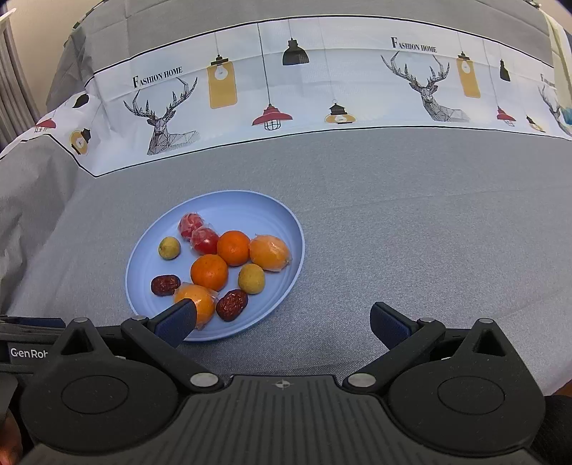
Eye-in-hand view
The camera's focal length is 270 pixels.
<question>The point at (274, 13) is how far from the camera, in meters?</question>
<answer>0.432</answer>
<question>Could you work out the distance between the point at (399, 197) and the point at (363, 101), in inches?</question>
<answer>11.7</answer>
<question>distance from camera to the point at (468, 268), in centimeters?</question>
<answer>23.8</answer>
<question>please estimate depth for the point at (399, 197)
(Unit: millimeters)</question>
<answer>324</answer>
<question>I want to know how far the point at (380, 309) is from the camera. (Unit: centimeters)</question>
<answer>12.0</answer>
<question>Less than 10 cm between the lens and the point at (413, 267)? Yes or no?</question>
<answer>No</answer>
